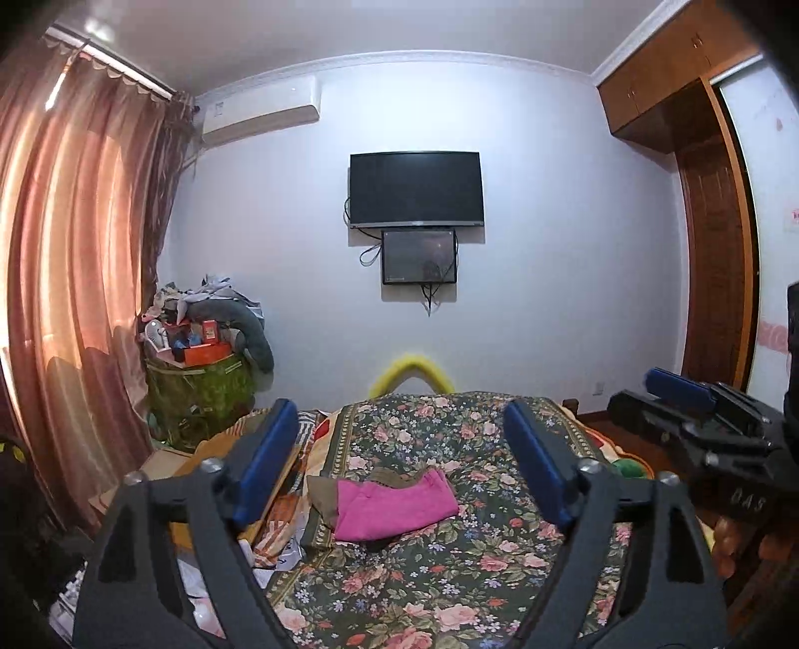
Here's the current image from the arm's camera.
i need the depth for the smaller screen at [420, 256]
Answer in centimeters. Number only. 160.7
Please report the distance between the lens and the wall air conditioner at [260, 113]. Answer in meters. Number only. 1.435
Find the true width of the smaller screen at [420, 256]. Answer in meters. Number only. 0.412
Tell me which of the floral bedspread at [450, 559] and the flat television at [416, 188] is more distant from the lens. flat television
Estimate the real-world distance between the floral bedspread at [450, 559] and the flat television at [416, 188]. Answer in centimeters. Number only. 162.7
